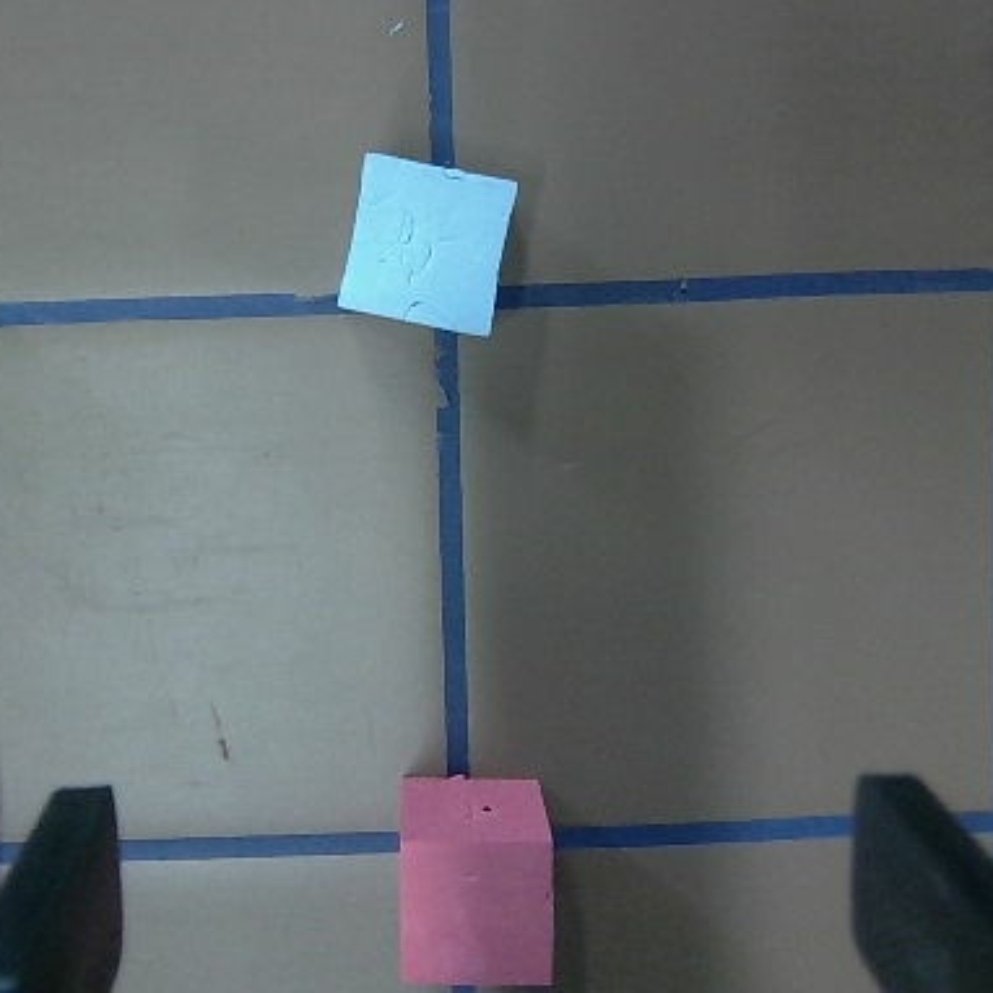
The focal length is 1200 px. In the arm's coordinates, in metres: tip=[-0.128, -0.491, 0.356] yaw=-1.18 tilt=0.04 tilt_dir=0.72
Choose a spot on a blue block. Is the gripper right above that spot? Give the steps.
Blue block: pixel (432, 224)
Spot straight below the gripper: (424, 449)
Error right in the image ≈ 0.003 m
Error up in the image ≈ 0.094 m
Image right, in the arm's axes = (cos(yaw), sin(yaw)) = (cos(-1.18), sin(-1.18)) = (0.381, -0.925)
Image up, in the arm's axes = (-sin(yaw), cos(yaw)) = (0.925, 0.381)
Move = error right × image right + error up × image up = 0.003 × (0.381, -0.925) + 0.094 × (0.925, 0.381) = (0.088, 0.033) m
Goal = tip + move = (-0.128, -0.491) + (0.088, 0.033) = (-0.040, -0.458) m
Distance to move = √(0.088² + 0.033²) = 0.094 m
Lined up (within 0.02 m)? 0.094 ≥ 0.02, so no
